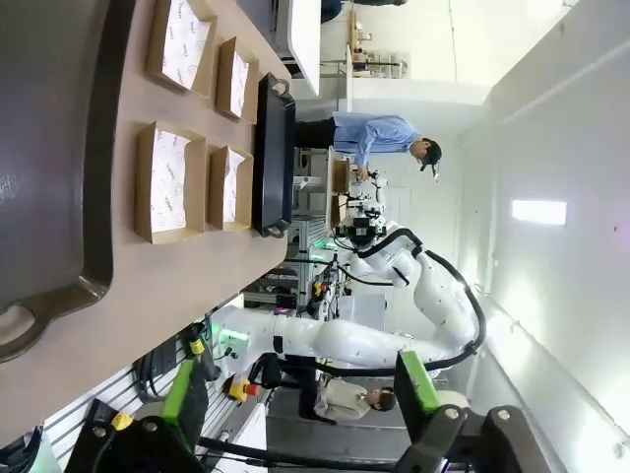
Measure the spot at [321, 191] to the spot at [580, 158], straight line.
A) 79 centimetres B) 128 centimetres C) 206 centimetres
C) 206 centimetres
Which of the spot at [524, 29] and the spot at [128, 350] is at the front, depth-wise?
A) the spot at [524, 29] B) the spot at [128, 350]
B) the spot at [128, 350]
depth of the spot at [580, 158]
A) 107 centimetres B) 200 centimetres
B) 200 centimetres
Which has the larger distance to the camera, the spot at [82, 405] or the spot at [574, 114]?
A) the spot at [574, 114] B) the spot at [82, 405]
A) the spot at [574, 114]
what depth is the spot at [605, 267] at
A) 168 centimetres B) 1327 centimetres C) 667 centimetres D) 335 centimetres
A) 168 centimetres
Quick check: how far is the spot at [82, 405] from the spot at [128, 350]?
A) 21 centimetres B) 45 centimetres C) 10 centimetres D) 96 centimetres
A) 21 centimetres
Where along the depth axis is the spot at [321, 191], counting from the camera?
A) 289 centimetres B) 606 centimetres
A) 289 centimetres
